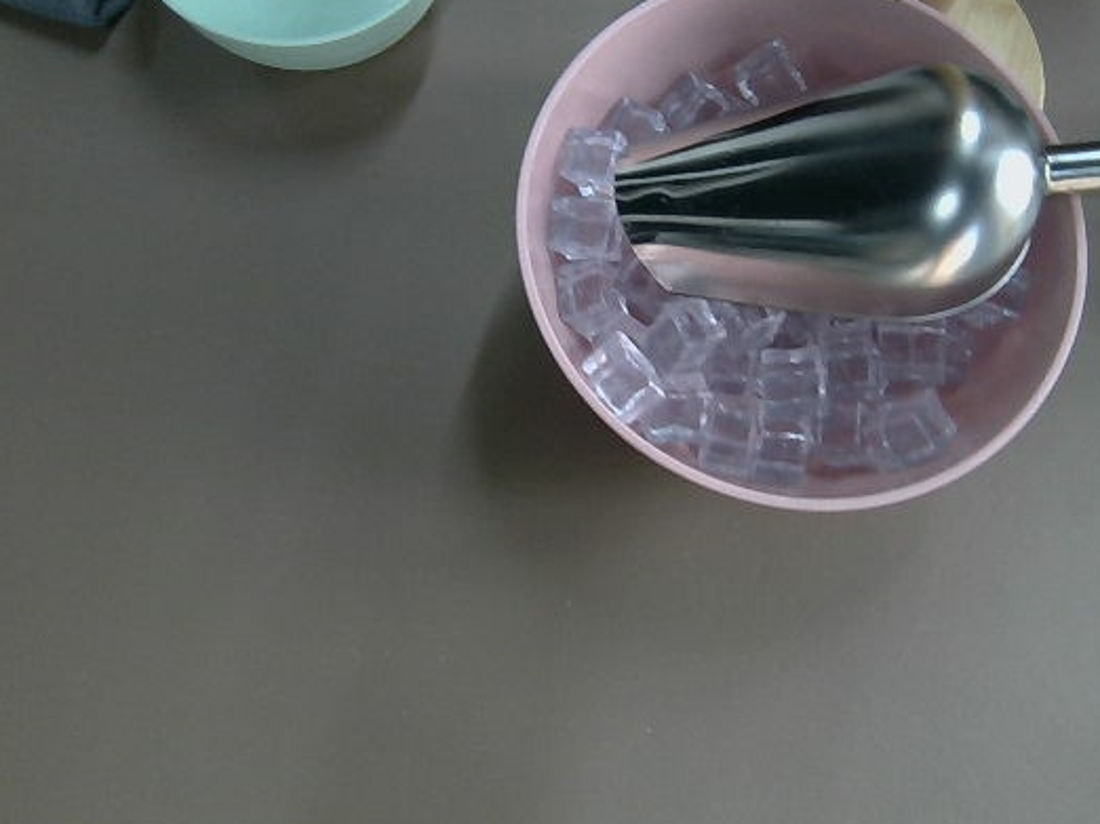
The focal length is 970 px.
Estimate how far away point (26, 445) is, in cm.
39.4
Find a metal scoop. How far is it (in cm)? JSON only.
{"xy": [886, 197], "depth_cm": 32.7}
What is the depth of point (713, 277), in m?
0.35
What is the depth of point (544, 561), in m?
0.40
